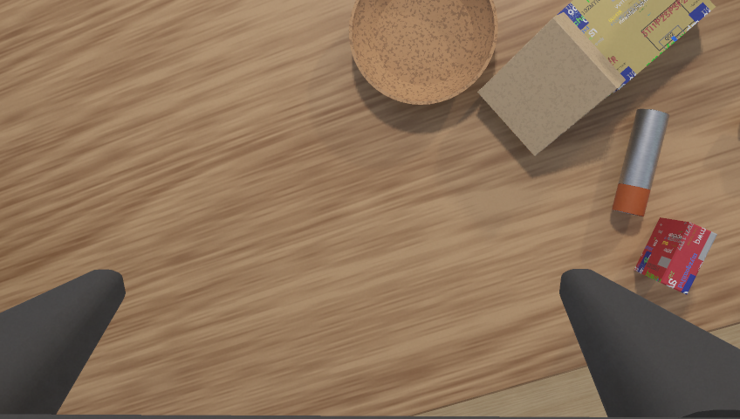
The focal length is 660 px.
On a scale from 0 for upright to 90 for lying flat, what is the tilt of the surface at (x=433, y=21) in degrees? 90
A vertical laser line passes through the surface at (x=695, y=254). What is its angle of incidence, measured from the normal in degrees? 0
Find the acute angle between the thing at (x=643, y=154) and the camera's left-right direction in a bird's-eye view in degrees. 77
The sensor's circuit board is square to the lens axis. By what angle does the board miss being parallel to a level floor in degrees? 8
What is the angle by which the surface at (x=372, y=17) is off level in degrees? 45
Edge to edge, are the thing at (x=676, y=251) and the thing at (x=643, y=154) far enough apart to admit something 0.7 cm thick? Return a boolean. true
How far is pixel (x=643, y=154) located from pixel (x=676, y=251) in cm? 7.4
